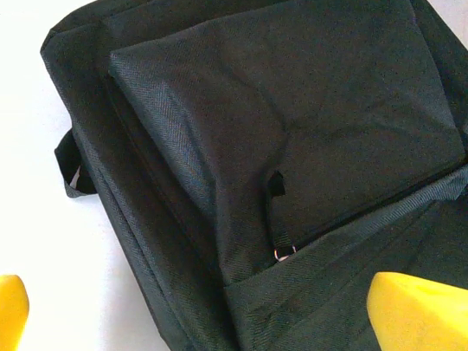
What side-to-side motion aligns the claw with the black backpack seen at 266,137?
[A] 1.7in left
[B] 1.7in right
B

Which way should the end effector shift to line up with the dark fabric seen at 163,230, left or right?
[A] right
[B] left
B

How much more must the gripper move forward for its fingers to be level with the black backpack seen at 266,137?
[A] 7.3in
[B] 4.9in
B

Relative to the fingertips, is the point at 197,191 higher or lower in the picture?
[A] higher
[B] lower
A

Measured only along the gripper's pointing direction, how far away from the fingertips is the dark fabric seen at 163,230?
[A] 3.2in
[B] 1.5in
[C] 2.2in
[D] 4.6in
A

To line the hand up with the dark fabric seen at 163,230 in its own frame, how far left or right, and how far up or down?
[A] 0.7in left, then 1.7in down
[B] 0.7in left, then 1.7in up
A

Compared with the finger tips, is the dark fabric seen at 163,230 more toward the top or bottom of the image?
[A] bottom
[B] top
B

